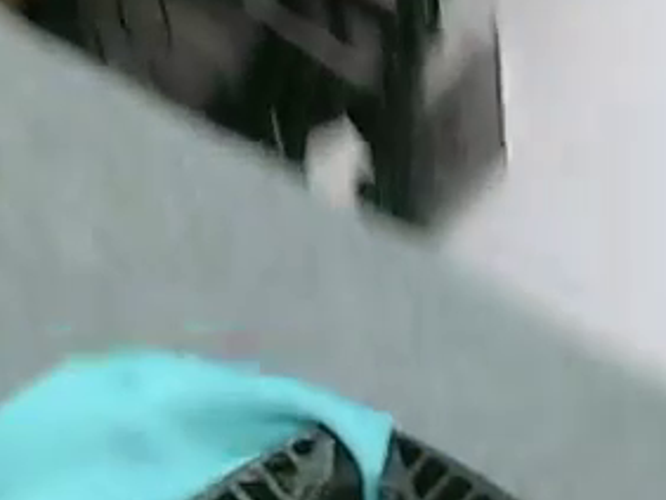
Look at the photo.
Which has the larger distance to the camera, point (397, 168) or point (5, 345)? Given point (397, 168) and point (5, 345), the farther one from the lens is point (397, 168).
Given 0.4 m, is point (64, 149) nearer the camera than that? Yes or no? No.
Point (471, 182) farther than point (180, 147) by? Seen from the camera, point (471, 182) lies further off than point (180, 147) by about 0.95 m.
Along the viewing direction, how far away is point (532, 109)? The range from the camera to point (532, 109) is 1.42 m.
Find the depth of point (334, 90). The estimated depth of point (334, 90) from the camera is 1.77 m.
